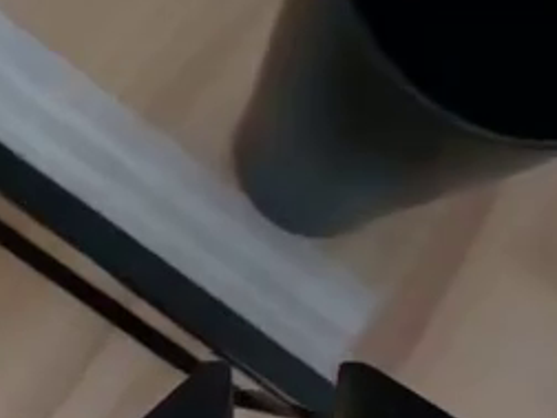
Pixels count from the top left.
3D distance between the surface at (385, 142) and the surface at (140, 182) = 12.1 centimetres
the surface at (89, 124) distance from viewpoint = 24.4 centimetres
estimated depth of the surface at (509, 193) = 44.6 centimetres
